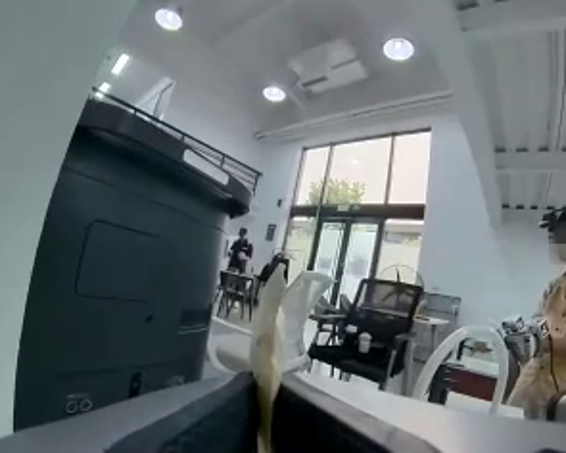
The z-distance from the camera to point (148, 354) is 0.49 m.
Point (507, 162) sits 2.68 m from the camera.
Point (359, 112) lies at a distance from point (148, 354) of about 5.84 m.
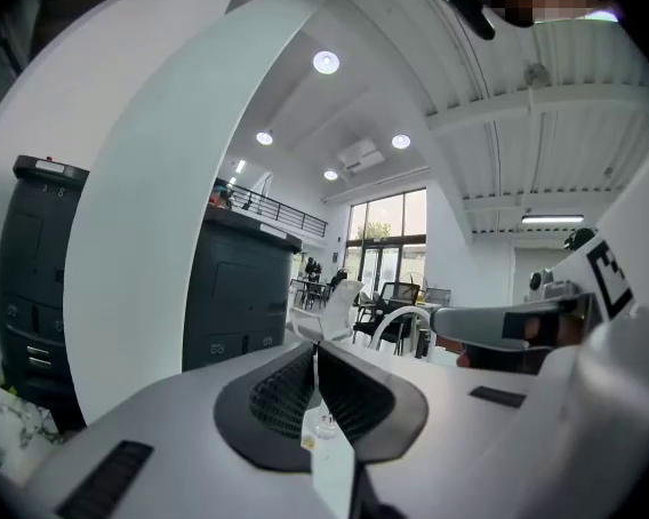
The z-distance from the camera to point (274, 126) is 4.20 m.
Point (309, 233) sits 6.72 m from the camera.
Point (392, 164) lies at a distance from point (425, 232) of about 2.42 m.
